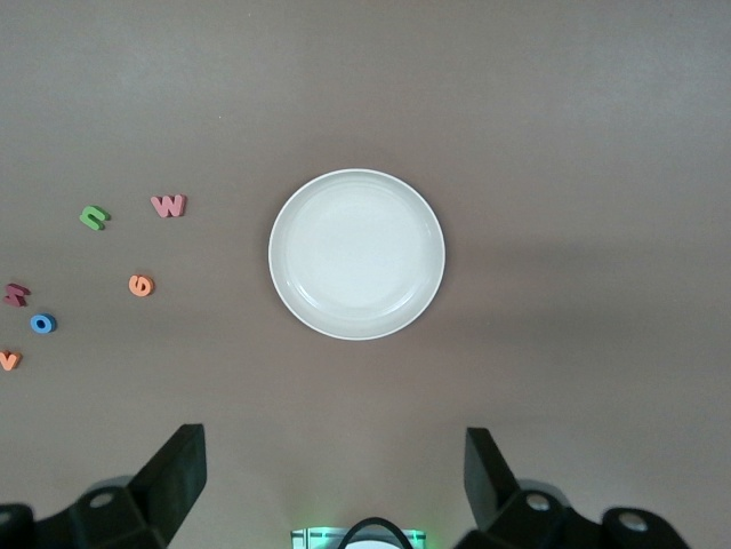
The distance separating the surface at <503, 217> and the surface at <133, 136> is roughly 0.424 metres.
In camera coordinates, the surface at <385, 162> has a depth of 0.491 metres.
The surface at <503, 217> lies at roughly 0.509 metres from the camera.
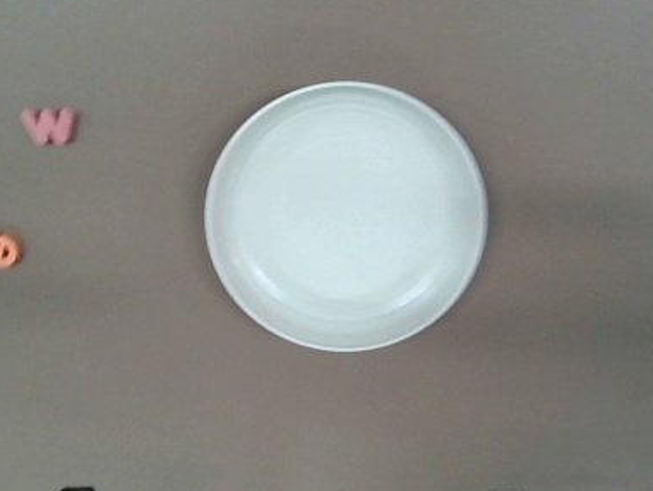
The distance separating the surface at <328, 424> and the surface at <21, 69> is roughly 0.357 metres.
In camera coordinates, the surface at <648, 308> has a depth of 0.510 metres.
The surface at <12, 157> lies at roughly 0.491 metres from the camera.
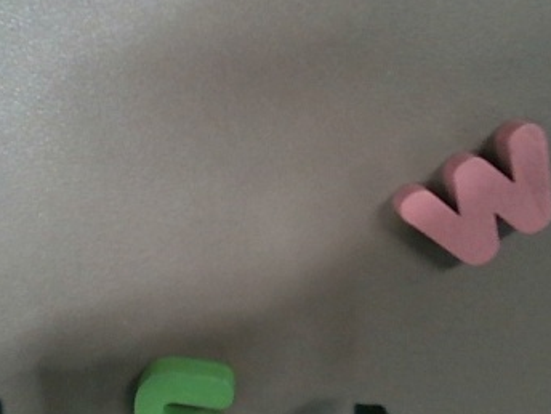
The distance separating the surface at <356, 85> and the surface at <316, 363> is roughly 0.071 metres.
In camera coordinates, the surface at <356, 85> has a depth of 0.145 metres.
The surface at <82, 76> lies at roughly 0.140 metres from the camera.
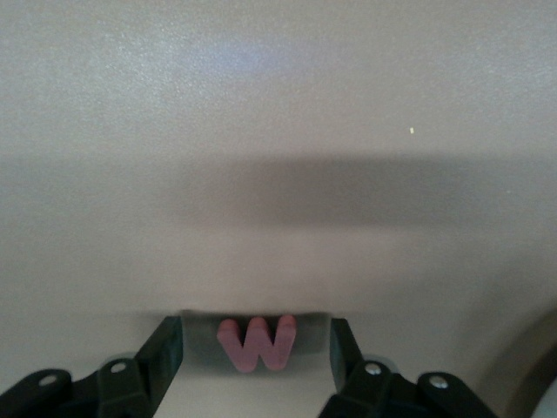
The distance separating the surface at <290, 332> and the surface at <305, 173> is roughly 0.071 metres.
In camera coordinates, the surface at <290, 332> has a depth of 0.151 metres.
The surface at <161, 121> lies at roughly 0.139 metres from the camera.
